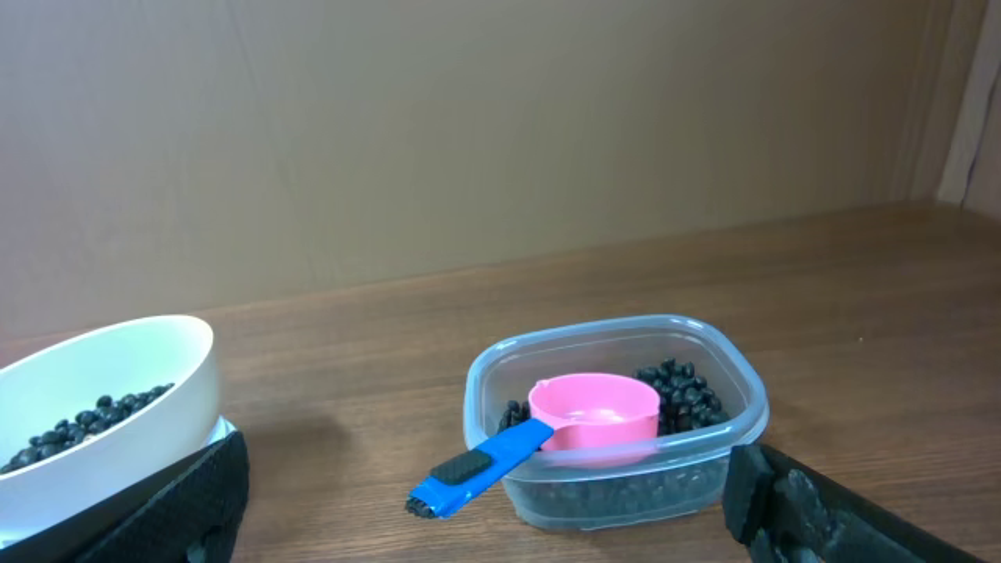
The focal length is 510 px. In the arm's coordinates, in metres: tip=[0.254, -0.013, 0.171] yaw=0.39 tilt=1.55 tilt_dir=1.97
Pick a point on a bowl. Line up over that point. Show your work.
Bowl: pixel (141, 354)
Where the gripper would land: below the picture
Gap right in the picture ≈ -0.298 m
Gap up in the picture ≈ 0.254 m
Picture right, in the arm's axes = (cos(yaw), sin(yaw)) = (cos(0.39), sin(0.39)) = (0.925, 0.380)
Picture up, in the arm's axes = (-sin(yaw), cos(yaw)) = (-0.380, 0.925)
Move = gap right × picture right + gap up × picture up = -0.298 × (0.925, 0.380) + 0.254 × (-0.380, 0.925) = (-0.372, 0.122) m
New position = tip + move = (0.254, -0.013) + (-0.372, 0.122) = (-0.118, 0.109) m
Distance to move = √((-0.372)² + 0.122²) = 0.391 m
Lined up to begin with (within 0.02 m)? 0.391 ≥ 0.02, so no
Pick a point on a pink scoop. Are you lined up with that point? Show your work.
Pink scoop: pixel (599, 407)
Where the gripper would land: below the picture
Gap right in the picture ≈ 0.042 m
Gap up in the picture ≈ 0.178 m
Picture right, in the arm's axes = (cos(yaw), sin(yaw)) = (cos(0.39), sin(0.39)) = (0.925, 0.380)
Picture up, in the arm's axes = (-sin(yaw), cos(yaw)) = (-0.380, 0.925)
Move = gap right × picture right + gap up × picture up = 0.042 × (0.925, 0.380) + 0.178 × (-0.380, 0.925) = (-0.029, 0.181) m
New position = tip + move = (0.254, -0.013) + (-0.029, 0.181) = (0.225, 0.168) m
Distance to move = √((-0.029)² + 0.181²) = 0.183 m
Lined up (within 0.02 m)? 0.183 ≥ 0.02, so no
